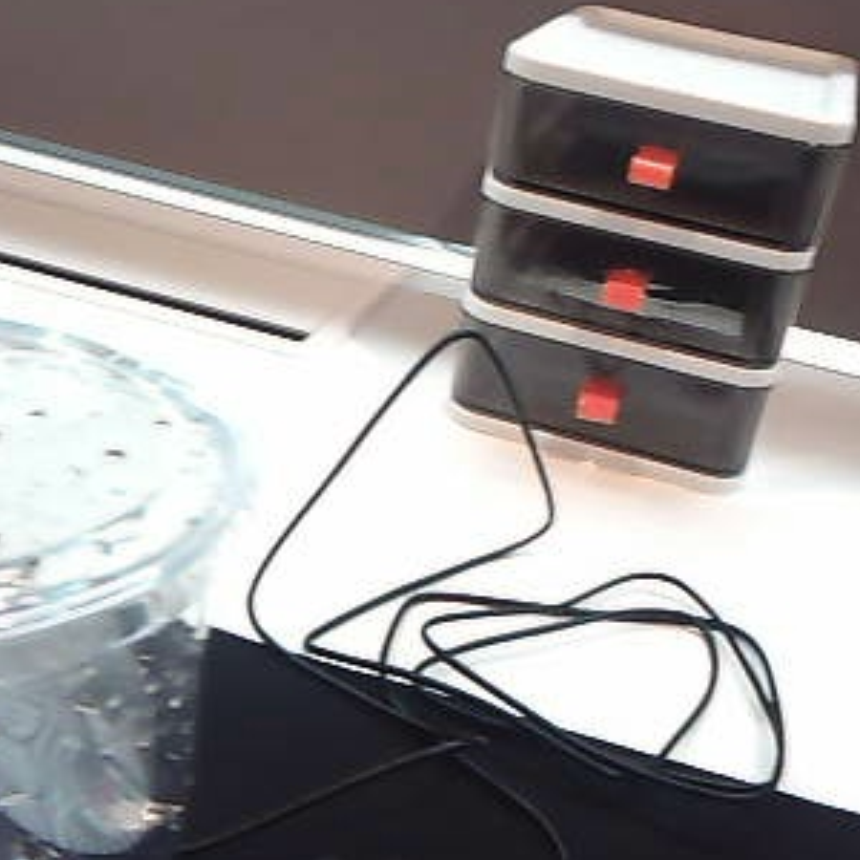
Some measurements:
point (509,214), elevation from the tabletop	9.2 centimetres.
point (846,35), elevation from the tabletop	16.5 centimetres.
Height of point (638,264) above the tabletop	8.6 centimetres.
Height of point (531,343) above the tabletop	4.3 centimetres.
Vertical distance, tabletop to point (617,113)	14.1 centimetres.
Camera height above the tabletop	24.2 centimetres.
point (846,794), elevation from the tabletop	0.0 centimetres.
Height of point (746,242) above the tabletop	10.5 centimetres.
